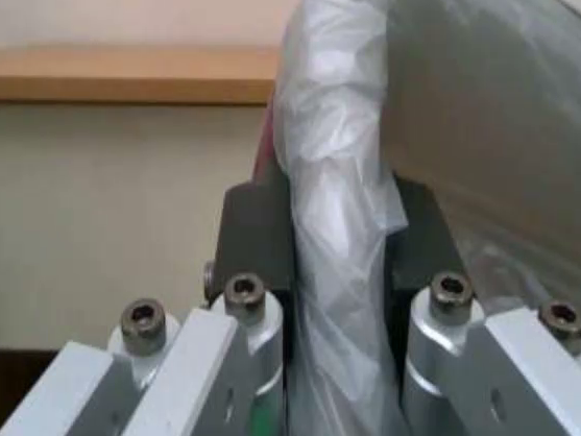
closer one? pixel [71, 56] / pixel [127, 111]
Pixel [127, 111]

Could you figure out which of pixel [189, 32] and pixel [192, 236] is farther away?
Pixel [189, 32]

Estimate how far from the lens pixel [61, 155] is. Measure in centimeters.
35.2 cm

distance camera pixel [161, 253]
Measure in centimeters.
37.5 cm

Camera distance of pixel [148, 21] (centimeters)?
64.7 cm

Estimate the true distance between pixel [192, 236] and pixel [61, 155]. Measure in centimeters.
10.2 cm

